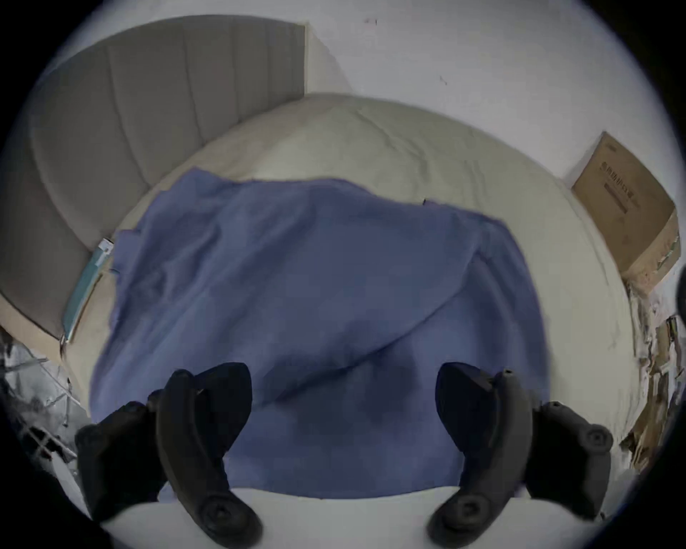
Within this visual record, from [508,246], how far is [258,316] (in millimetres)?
254

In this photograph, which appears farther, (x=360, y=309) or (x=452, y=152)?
(x=452, y=152)

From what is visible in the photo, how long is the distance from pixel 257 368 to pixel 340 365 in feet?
0.171

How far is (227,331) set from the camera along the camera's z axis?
0.394ft

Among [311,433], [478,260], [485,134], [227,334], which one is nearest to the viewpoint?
[311,433]

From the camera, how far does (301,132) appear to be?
335mm

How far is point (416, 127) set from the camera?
420 millimetres

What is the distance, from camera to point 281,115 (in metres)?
0.426

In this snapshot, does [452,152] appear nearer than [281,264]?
No

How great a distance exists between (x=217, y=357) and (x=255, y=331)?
3.2cm

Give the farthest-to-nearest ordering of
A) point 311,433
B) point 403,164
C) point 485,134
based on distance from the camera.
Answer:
point 485,134
point 403,164
point 311,433

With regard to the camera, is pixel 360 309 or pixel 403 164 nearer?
pixel 360 309

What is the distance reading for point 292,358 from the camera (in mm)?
116

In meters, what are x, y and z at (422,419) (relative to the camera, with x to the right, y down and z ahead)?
(0.051, 0.092, 0.102)

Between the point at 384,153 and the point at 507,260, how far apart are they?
249 millimetres

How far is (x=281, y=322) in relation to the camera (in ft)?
0.423

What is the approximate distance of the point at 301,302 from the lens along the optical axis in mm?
139

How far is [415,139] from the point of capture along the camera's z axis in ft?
1.158

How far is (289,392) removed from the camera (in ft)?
0.347

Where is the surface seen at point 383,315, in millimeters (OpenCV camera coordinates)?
(27, 27, 134)

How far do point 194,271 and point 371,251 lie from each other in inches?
5.86

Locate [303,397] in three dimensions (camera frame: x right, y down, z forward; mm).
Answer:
(-24, 73, 106)

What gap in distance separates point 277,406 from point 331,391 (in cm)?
3.4
